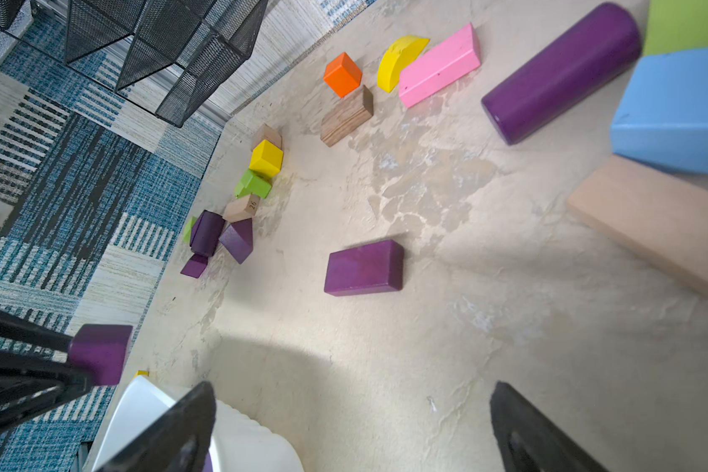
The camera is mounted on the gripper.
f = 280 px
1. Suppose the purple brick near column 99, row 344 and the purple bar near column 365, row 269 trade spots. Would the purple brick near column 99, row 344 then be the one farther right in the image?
yes
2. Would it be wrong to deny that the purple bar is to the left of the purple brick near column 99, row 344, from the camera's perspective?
no
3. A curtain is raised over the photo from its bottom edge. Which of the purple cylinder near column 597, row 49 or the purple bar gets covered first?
the purple bar
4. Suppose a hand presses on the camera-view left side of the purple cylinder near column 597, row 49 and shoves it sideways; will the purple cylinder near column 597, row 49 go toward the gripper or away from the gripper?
away from the gripper
